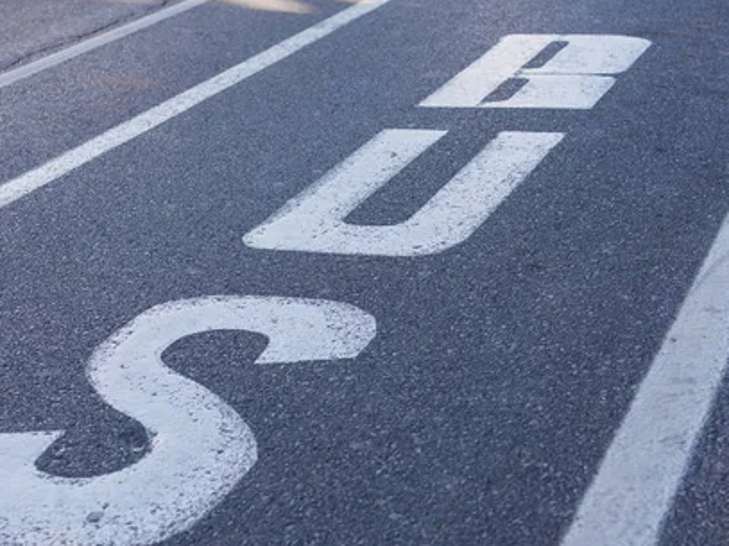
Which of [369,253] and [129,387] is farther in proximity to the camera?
[369,253]

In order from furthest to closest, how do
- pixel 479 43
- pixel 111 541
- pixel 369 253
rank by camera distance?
pixel 479 43 → pixel 369 253 → pixel 111 541

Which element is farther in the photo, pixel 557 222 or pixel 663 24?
pixel 663 24

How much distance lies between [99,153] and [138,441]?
9.37 feet

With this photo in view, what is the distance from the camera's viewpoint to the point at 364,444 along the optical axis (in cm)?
404

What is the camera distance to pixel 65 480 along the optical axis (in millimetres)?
3902

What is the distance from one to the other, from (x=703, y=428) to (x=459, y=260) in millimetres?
1401

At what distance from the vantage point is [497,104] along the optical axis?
23.3 ft

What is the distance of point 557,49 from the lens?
8.08m

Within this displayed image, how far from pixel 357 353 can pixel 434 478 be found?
774mm

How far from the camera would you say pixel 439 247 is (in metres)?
5.37

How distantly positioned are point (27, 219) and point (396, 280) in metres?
1.57

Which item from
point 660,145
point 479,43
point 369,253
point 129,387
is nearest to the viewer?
point 129,387

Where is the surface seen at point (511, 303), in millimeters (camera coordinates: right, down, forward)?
(445, 92, 4911)

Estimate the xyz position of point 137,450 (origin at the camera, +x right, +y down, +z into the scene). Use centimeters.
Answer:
(-57, 44, 402)

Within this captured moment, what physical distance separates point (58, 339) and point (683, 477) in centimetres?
194

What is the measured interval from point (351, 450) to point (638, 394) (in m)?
0.80

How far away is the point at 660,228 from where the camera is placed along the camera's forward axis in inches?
216

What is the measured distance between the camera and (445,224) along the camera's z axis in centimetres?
560

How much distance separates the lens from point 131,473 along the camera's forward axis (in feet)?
12.9

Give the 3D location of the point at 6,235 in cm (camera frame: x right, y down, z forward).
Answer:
(-128, -13, 574)

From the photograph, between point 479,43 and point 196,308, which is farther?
point 479,43

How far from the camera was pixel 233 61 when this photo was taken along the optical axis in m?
8.20
